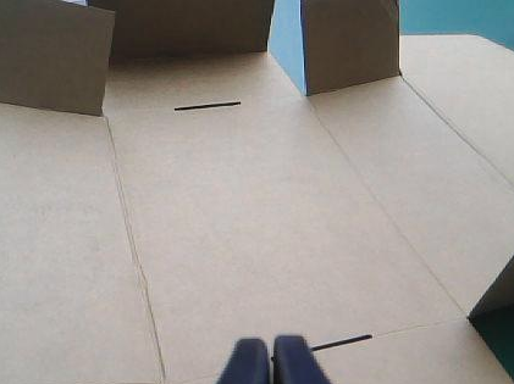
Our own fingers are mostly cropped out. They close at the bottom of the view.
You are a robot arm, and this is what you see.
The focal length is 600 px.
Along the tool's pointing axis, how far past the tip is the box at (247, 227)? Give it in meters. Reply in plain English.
Along the tool axis, the box at (247, 227) sits beyond the tool tip by 0.286 m.
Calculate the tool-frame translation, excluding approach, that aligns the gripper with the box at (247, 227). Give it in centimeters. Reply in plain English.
To line the gripper up with the box at (247, 227) in its own frame, it should move 1.2 cm left and 7.8 cm down.
